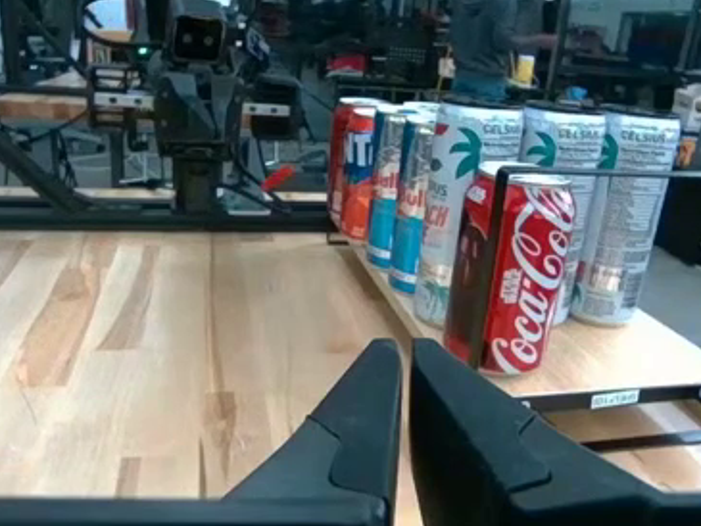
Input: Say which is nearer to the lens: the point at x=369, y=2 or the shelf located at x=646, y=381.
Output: The shelf located at x=646, y=381.
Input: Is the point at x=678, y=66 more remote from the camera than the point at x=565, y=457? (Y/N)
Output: Y.
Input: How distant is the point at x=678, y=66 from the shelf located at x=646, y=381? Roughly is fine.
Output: 4.6 metres.
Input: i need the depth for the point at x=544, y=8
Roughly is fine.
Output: 4.0 metres.
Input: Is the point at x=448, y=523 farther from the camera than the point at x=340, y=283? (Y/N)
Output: N.
